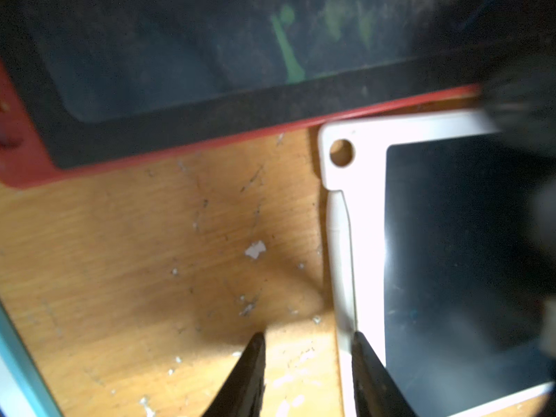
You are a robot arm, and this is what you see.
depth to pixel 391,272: 8.5 cm
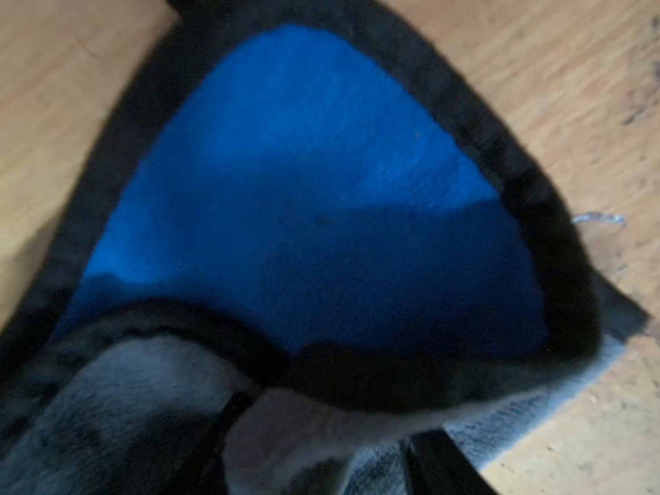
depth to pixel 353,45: 7.3 cm
